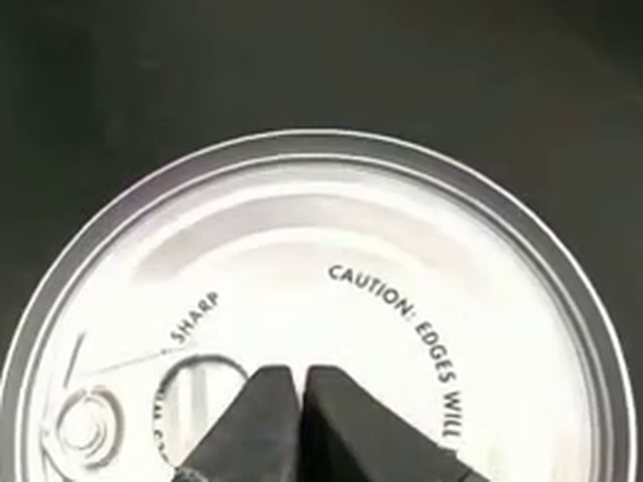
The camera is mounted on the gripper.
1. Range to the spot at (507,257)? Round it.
around 13cm
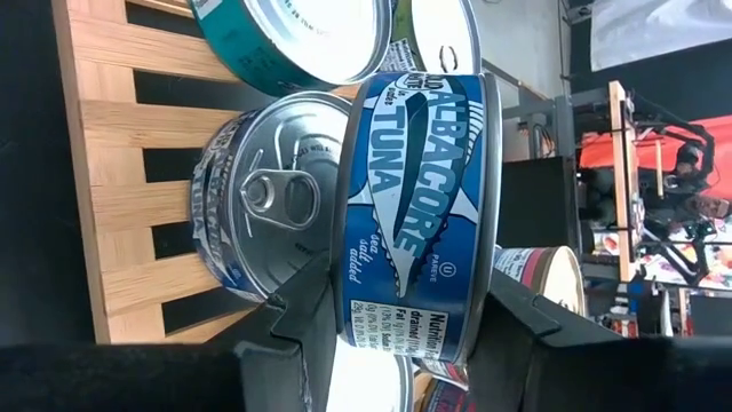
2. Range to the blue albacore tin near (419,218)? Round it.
around 8cm
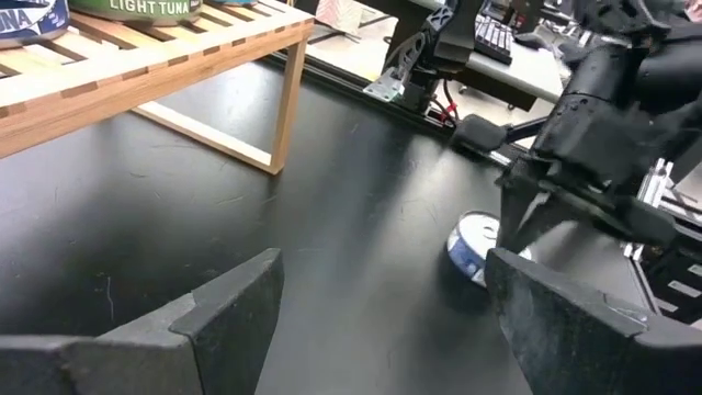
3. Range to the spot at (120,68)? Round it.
around 15cm
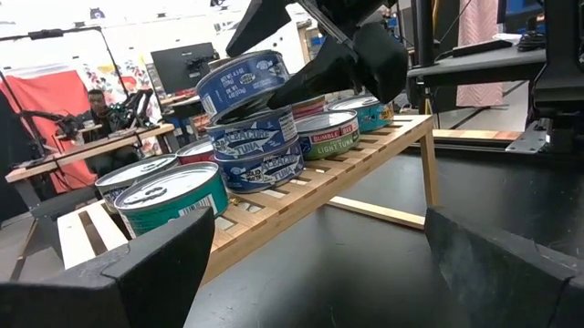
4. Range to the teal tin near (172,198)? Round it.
around 21cm
